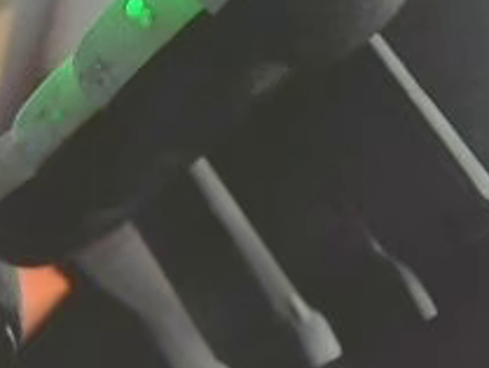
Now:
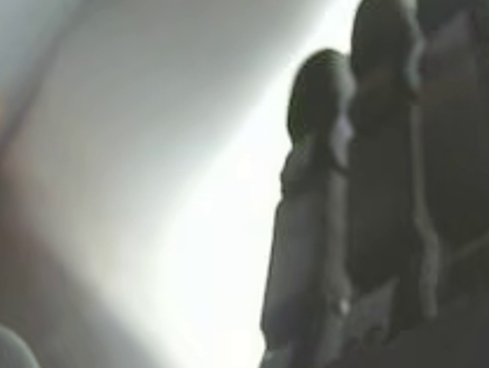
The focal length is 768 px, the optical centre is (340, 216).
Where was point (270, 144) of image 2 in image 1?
hidden
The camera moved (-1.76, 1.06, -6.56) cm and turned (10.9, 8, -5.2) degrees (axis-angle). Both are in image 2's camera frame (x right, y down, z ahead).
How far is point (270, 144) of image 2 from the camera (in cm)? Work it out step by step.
Same point in image 1: hidden, so can't triangulate
Estimated depth ≈ 51.9 cm
